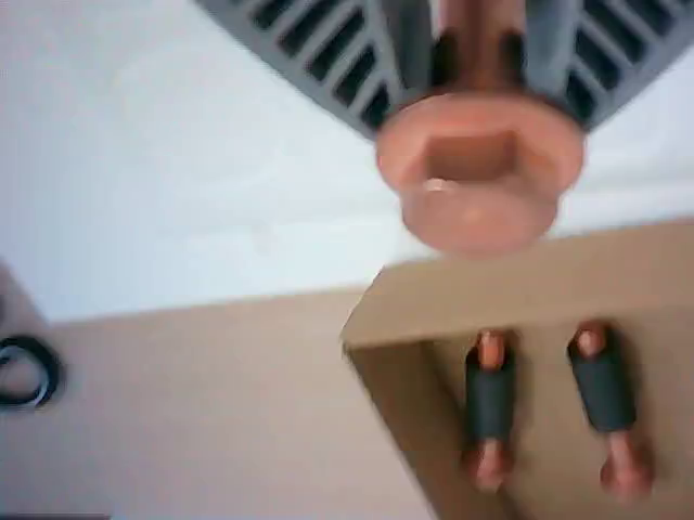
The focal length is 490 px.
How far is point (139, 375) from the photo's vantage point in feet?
0.93

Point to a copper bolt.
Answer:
(477, 179)
